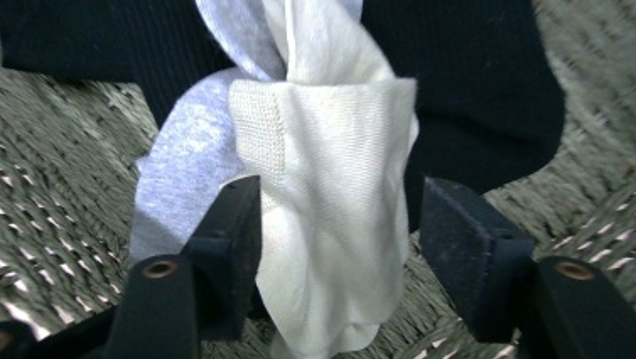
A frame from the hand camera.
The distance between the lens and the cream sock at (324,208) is 131mm.
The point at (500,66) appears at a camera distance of 157mm.
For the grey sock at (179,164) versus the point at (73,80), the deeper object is the point at (73,80).
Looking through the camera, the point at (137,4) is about 151mm away.
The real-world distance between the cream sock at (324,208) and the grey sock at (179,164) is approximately 60mm.
